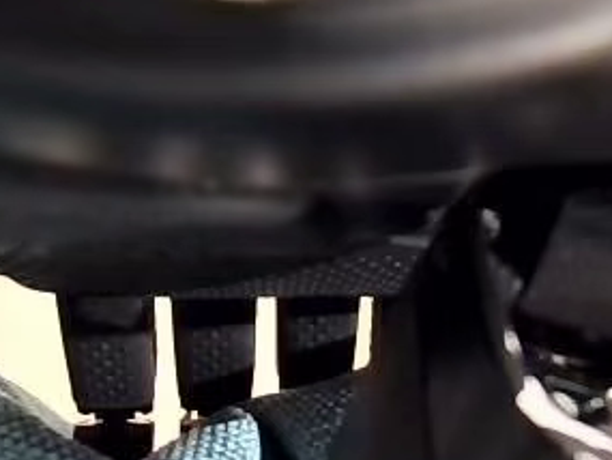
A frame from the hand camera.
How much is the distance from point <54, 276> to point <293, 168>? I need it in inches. Looks like 1.6 inches.
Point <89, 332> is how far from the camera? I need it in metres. Depth: 0.117 metres.
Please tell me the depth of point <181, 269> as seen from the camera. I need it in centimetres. Around 8.5 centimetres.
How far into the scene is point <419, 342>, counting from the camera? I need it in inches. I'd estimate 3.0 inches.
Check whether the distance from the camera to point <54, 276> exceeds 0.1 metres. Nope.
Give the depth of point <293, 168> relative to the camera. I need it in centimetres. 6.4 centimetres, roughly.
